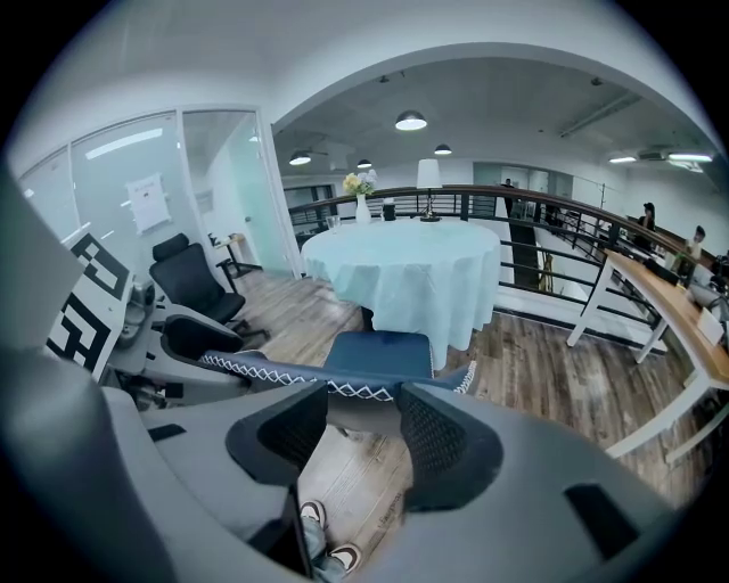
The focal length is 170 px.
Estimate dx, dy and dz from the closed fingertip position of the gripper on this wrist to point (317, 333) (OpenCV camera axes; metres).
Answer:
(-0.382, 0.260, 1.294)

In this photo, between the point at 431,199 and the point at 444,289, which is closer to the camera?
the point at 444,289

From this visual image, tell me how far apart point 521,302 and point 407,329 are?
4.537ft

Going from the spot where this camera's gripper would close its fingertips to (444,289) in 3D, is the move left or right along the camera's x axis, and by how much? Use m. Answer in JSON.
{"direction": "right", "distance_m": 0.256}

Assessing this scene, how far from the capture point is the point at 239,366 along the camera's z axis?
0.129 meters

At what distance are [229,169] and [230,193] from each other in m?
0.440

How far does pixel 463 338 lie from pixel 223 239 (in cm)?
407.9

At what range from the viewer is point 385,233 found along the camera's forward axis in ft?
2.586

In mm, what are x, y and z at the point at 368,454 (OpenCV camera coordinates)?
(23, 736, 626)

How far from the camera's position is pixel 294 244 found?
2.268 meters

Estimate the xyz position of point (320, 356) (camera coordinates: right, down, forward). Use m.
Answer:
(-0.306, 0.438, 1.173)

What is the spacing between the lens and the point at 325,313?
1.624m

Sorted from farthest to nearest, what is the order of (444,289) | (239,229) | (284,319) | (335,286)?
1. (239,229)
2. (284,319)
3. (335,286)
4. (444,289)

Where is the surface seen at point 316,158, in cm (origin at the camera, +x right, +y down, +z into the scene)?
(-132.9, -384.5, 398.7)

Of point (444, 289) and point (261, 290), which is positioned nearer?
point (444, 289)

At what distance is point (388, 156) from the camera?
4.888 meters

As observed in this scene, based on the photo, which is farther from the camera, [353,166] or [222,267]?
[353,166]

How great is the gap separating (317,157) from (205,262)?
179.75 inches

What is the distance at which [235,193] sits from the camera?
224.8cm

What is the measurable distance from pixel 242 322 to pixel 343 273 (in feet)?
5.211

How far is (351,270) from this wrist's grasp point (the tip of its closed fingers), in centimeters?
43.9

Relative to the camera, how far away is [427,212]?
1.015m

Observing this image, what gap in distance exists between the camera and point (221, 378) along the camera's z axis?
0.116 m

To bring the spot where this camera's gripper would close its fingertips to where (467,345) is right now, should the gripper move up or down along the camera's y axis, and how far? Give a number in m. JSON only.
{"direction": "down", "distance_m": 0.154}

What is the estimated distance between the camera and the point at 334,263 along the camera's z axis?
55.4 cm

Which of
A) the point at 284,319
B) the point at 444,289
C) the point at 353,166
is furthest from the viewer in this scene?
the point at 353,166

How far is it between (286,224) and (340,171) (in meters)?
4.142
